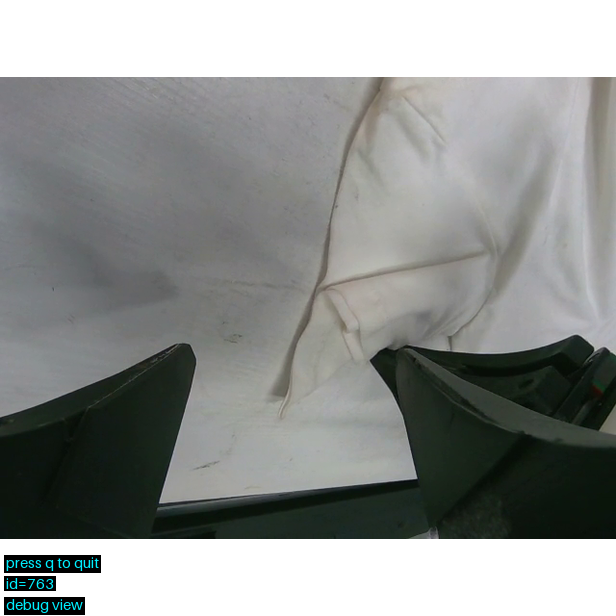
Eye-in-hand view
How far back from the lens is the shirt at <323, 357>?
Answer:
0.236 m
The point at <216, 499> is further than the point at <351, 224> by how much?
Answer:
0.087 m
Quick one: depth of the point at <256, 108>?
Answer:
0.143 m
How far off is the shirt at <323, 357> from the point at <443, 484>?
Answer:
0.142 m
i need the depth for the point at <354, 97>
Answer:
0.159 m
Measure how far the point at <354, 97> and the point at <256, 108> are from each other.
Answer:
0.044 m
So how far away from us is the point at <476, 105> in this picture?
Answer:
0.189 m
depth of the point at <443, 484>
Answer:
0.098 m
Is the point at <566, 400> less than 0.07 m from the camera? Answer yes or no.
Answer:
no
